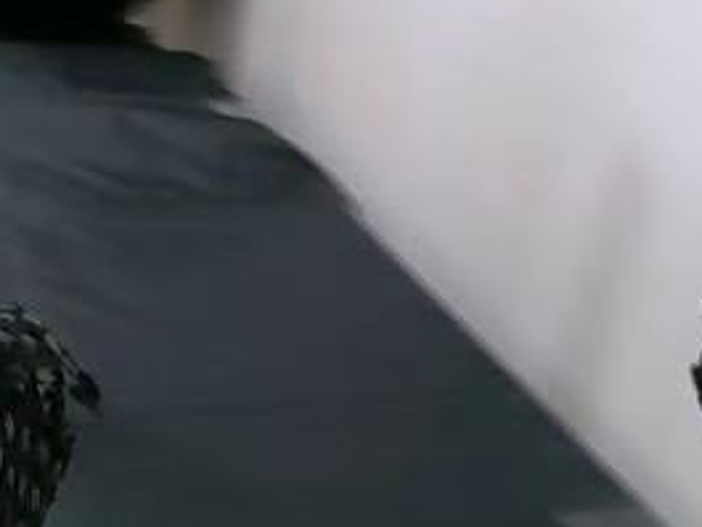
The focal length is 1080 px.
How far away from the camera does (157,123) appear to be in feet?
2.529

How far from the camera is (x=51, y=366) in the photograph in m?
0.094

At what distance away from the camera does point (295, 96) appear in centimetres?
78.7

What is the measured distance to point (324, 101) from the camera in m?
0.756

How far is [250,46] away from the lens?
80.5 cm
